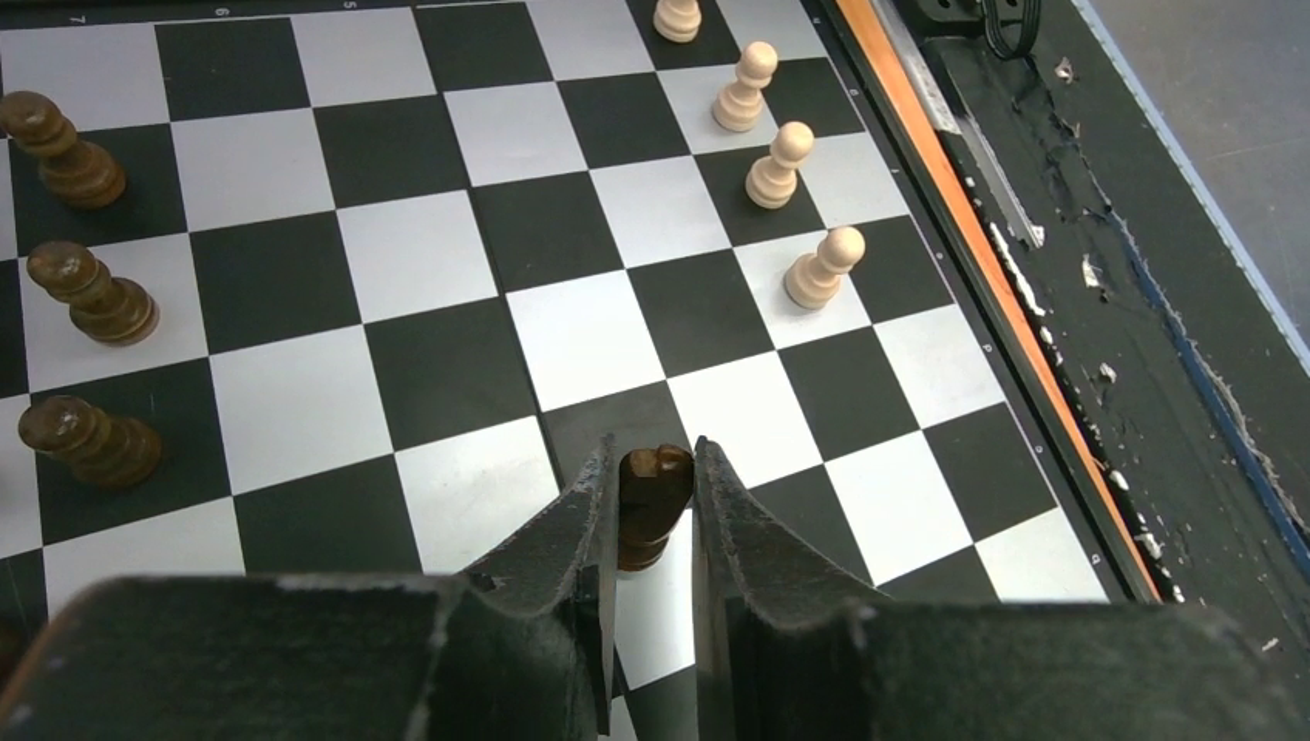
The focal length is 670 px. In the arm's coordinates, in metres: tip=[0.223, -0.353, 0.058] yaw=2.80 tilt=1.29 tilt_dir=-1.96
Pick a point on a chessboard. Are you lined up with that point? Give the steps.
Chessboard: pixel (444, 238)
Where the gripper would land if it went straight down: (641, 483)
Offset right in the image ≈ -0.058 m
Offset up in the image ≈ 0.065 m
Image right, in the arm's axes = (cos(yaw), sin(yaw)) = (cos(2.80), sin(2.80)) = (-0.942, 0.335)
Image up, in the arm's axes = (-sin(yaw), cos(yaw)) = (-0.335, -0.942)
Move = offset right × image right + offset up × image up = -0.058 × (-0.942, 0.335) + 0.065 × (-0.335, -0.942) = (0.033, -0.081) m
Goal = tip + move = (0.223, -0.353) + (0.033, -0.081) = (0.256, -0.434) m
Distance to move = √(0.033² + (-0.081)²) = 0.087 m
Lined up (within 0.02 m)? 0.087 ≥ 0.02, so no
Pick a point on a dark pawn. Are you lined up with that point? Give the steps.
Dark pawn: pixel (111, 304)
Where the gripper would land if it went straight down: (641, 483)
Offset right in the image ≈ -0.124 m
Offset up in the image ≈ 0.029 m
Image right, in the arm's axes = (cos(yaw), sin(yaw)) = (cos(2.80), sin(2.80)) = (-0.942, 0.335)
Image up, in the arm's axes = (-sin(yaw), cos(yaw)) = (-0.335, -0.942)
Move = offset right × image right + offset up × image up = -0.124 × (-0.942, 0.335) + 0.029 × (-0.335, -0.942) = (0.107, -0.069) m
Goal = tip + move = (0.223, -0.353) + (0.107, -0.069) = (0.330, -0.422) m
Distance to move = √(0.107² + (-0.069)²) = 0.127 m
Lined up (within 0.02 m)? 0.127 ≥ 0.02, so no
